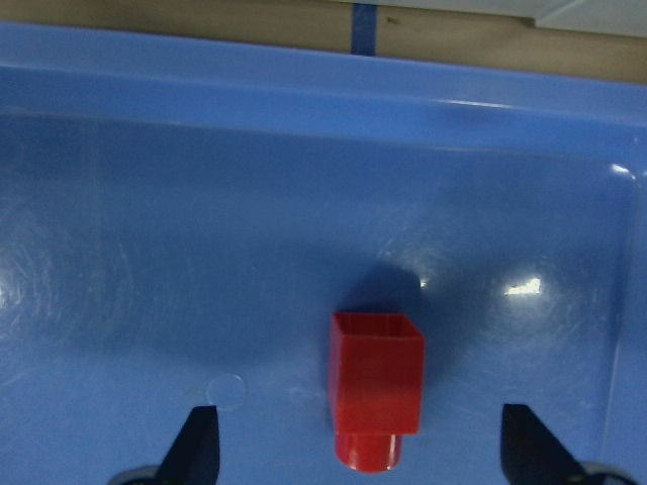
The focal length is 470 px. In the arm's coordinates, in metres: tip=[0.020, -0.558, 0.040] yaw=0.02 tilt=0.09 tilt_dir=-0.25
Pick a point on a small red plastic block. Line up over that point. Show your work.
Small red plastic block: at (376, 388)
Going straight down, the gripper lands at: (357, 399)
Error right in the image ≈ 0.006 m
Error up in the image ≈ 0.004 m
Image right, in the arm's axes = (cos(yaw), sin(yaw)) = (cos(0.02), sin(0.02)) = (1.000, 0.020)
Image up, in the arm's axes = (-sin(yaw), cos(yaw)) = (-0.020, 1.000)
Move = error right · image right + error up · image up = 0.006 · (1.000, 0.020) + 0.004 · (-0.020, 1.000) = (0.006, 0.004) m
Goal = tip + move = (0.020, -0.558) + (0.006, 0.004) = (0.026, -0.554) m
Length of the move = √(0.006² + 0.004²) = 0.007 m
Lined up to begin with (within 0.02 m)? 0.007 < 0.02, so yes
